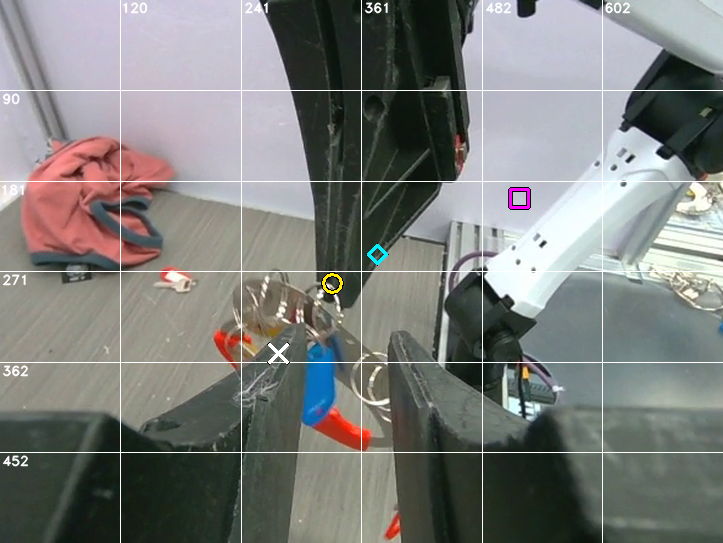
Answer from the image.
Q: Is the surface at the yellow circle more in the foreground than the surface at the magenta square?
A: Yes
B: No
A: A
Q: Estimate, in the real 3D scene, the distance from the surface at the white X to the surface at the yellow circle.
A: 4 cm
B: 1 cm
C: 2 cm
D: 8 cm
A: D
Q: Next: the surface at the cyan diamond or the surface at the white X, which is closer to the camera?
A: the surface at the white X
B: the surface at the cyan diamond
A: A
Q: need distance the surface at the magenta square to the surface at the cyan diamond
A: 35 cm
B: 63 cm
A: B
